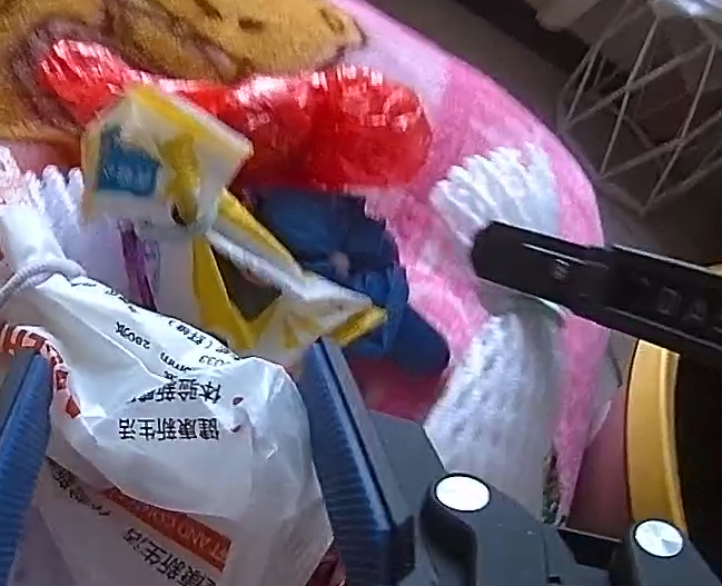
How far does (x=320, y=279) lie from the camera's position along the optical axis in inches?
9.13

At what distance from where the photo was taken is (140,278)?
18.4cm

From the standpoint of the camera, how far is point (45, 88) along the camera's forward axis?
0.242m

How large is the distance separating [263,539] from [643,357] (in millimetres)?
237

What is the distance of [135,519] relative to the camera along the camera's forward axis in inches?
4.68

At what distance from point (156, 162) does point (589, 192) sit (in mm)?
305

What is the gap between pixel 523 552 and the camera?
0.254 feet

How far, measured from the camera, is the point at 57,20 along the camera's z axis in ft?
0.843

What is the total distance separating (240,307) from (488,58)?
131.9cm

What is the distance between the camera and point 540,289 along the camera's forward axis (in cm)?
20.3

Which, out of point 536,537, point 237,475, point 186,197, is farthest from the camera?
point 186,197

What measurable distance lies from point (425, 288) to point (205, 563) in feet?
0.612

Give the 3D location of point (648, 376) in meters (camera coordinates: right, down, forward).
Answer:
(0.131, 0.039, 0.288)

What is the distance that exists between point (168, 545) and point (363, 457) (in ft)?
0.154

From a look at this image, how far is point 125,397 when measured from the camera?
12.1 cm

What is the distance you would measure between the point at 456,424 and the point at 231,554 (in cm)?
9.7

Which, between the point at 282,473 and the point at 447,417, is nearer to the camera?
the point at 282,473

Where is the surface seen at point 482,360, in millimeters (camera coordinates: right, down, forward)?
(38, 21, 208)

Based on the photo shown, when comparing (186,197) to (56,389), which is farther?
(186,197)

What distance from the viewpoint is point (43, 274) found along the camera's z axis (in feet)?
0.437

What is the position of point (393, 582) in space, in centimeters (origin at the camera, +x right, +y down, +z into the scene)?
(0.6, 3.5, 7.9)

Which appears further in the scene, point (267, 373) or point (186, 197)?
point (186, 197)

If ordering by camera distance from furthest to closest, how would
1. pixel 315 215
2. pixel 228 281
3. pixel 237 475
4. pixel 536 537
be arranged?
pixel 315 215 → pixel 228 281 → pixel 237 475 → pixel 536 537
